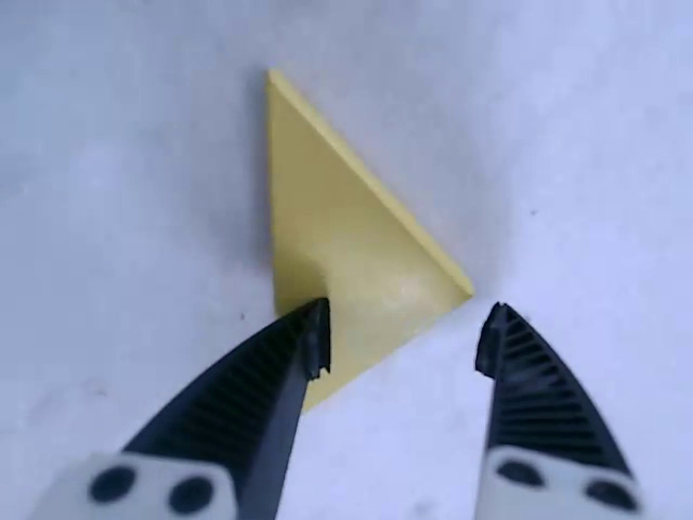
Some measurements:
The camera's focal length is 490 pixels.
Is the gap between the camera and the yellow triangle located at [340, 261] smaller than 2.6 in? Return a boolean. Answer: False
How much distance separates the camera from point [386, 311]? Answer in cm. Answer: 13.3 cm.
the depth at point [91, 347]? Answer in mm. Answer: 138 mm.
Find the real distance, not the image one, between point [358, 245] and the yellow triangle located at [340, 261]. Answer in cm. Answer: 0.7 cm.
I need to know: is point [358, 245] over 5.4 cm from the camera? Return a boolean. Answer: True
